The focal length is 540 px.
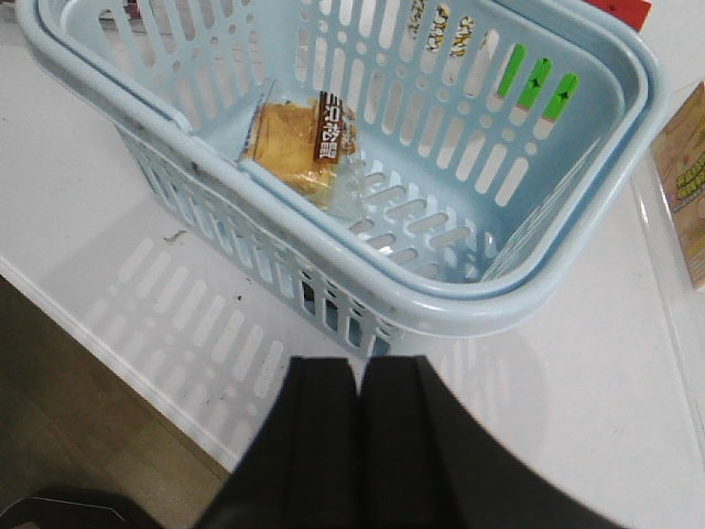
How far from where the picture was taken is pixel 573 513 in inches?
2.69

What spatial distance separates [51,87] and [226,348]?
30.4 cm

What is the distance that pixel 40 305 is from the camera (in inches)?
15.56

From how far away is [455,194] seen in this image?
0.457m

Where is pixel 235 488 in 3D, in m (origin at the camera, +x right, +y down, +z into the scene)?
(-0.016, 0.033, 0.076)

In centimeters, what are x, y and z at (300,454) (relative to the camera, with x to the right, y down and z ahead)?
(-0.7, 3.1, 8.2)

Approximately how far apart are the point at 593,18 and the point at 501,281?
7.49 inches

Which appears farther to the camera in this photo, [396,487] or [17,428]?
[17,428]

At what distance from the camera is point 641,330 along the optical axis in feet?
1.395

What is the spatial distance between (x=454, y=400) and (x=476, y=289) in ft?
0.416

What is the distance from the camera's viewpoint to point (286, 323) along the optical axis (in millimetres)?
401

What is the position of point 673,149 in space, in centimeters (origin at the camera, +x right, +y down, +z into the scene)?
(28.6, -9.0, 48.2)

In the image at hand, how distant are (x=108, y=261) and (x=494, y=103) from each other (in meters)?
0.307

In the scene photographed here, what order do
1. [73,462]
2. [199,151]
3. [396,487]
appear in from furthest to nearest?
1. [73,462]
2. [199,151]
3. [396,487]

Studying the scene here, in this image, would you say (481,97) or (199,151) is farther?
(481,97)

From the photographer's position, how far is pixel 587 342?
1.364 feet

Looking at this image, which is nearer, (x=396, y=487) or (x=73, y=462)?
(x=396, y=487)

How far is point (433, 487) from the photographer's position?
7.8cm

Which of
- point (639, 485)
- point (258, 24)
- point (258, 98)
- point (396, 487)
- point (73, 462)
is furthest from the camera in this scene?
point (73, 462)

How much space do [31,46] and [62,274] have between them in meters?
0.185

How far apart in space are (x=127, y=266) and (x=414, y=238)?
22.4 centimetres

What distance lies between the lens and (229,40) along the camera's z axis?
0.425 meters

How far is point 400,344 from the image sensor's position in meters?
0.311
